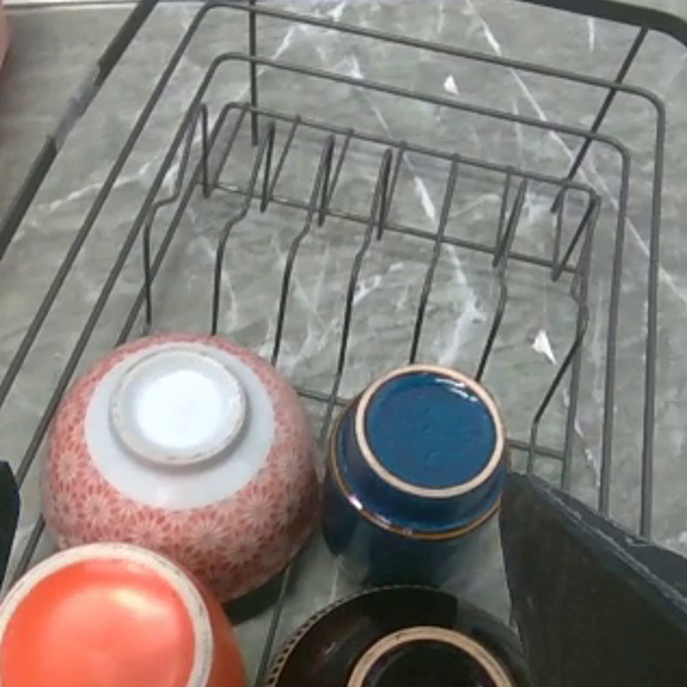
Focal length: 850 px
Prompt: Where would you grab the pinkish patterned bowl near column 178, row 445, its right or left side, to pull it in toward the middle of the image?
Response: right

Prompt: Would a gripper entering from the right border of the photo reach the orange mug sooner than one entering from the left border?
Response: no

